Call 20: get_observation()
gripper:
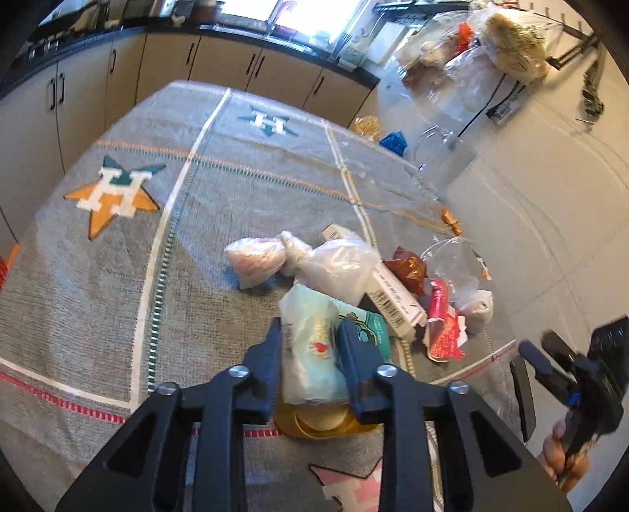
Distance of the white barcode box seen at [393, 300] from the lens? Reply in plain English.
The estimated depth of the white barcode box seen at [393, 300] from the camera is 17.9 centimetres.

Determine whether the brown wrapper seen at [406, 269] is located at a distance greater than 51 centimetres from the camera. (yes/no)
No

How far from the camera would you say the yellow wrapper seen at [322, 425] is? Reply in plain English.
In camera coordinates, the yellow wrapper seen at [322, 425] has a depth of 10.3 centimetres.

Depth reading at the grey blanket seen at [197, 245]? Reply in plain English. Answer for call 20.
From the lens, the grey blanket seen at [197, 245] is about 17.0 centimetres away.

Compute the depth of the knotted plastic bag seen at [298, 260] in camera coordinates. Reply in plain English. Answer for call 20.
From the lens, the knotted plastic bag seen at [298, 260] is about 16.7 centimetres away.

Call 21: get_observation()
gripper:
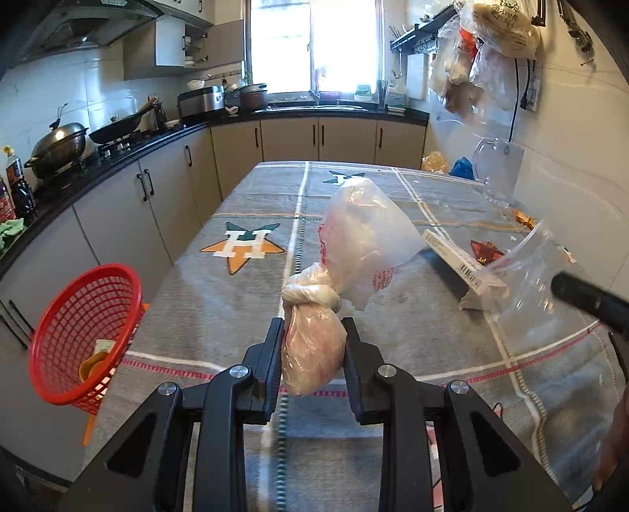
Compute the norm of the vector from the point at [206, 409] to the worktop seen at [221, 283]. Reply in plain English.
As the crow flies, the point at [206, 409] to the worktop seen at [221, 283] is 18.9 centimetres.

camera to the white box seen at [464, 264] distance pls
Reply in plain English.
Along the camera's viewing axis, the white box seen at [464, 264] is 20.8 centimetres out.

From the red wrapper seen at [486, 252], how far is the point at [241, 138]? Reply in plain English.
Measured in 3D, the distance from the red wrapper seen at [486, 252] to the point at [241, 138] is 158.6 centimetres.

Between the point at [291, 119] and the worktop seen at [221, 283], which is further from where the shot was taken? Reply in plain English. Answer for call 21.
In terms of distance to the camera, between the worktop seen at [221, 283] and the point at [291, 119] the larger belongs to the point at [291, 119].

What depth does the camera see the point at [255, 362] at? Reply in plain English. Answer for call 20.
The point at [255, 362] sits 8.7 centimetres from the camera.

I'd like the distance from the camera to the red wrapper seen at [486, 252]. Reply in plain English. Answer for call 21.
The picture puts the red wrapper seen at [486, 252] at a depth of 22.6 centimetres.

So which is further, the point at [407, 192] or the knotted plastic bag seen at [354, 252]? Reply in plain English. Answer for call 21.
When the point at [407, 192] and the knotted plastic bag seen at [354, 252] are compared by camera distance, the farther is the point at [407, 192].

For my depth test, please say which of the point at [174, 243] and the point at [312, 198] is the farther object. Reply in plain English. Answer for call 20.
When the point at [174, 243] and the point at [312, 198] are compared by camera distance, the farther is the point at [312, 198].

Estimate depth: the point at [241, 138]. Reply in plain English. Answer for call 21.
The depth at the point at [241, 138] is 141.2 centimetres.

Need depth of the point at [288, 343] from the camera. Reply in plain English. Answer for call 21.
The camera is separated from the point at [288, 343] by 9.7 centimetres.

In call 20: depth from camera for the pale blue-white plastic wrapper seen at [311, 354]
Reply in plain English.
The camera is separated from the pale blue-white plastic wrapper seen at [311, 354] by 9.1 centimetres.

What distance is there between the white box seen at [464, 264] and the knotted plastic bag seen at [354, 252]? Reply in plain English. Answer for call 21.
Measured in 3D, the distance from the white box seen at [464, 264] to the knotted plastic bag seen at [354, 252] is 17.0 centimetres.

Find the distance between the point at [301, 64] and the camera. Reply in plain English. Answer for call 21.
The point at [301, 64] lies at roughly 153.7 centimetres from the camera.

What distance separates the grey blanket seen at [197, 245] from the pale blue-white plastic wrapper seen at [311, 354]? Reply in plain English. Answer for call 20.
The pale blue-white plastic wrapper seen at [311, 354] lies at a distance from the grey blanket seen at [197, 245] of about 12.8 centimetres.

